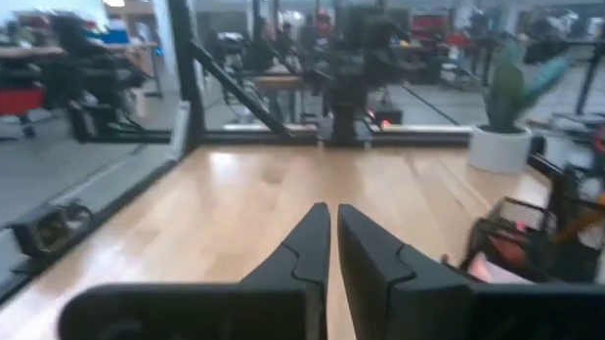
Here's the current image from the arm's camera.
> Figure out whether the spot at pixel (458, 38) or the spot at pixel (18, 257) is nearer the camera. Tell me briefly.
The closer one is the spot at pixel (18, 257).
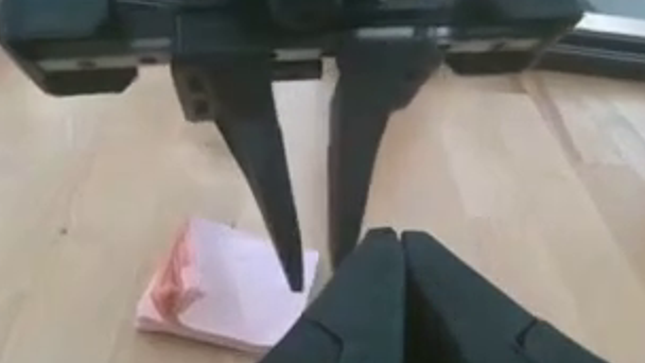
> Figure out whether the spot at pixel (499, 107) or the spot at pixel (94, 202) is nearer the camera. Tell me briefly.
The closer one is the spot at pixel (94, 202).
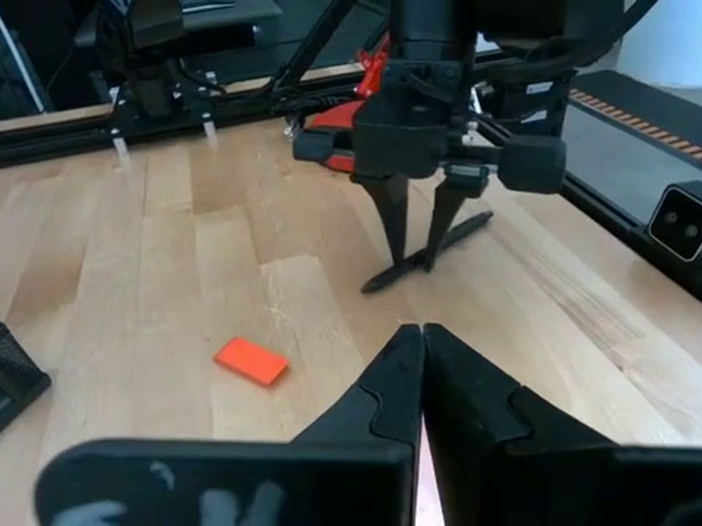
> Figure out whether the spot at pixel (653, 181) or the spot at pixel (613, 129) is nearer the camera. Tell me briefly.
The closer one is the spot at pixel (653, 181).
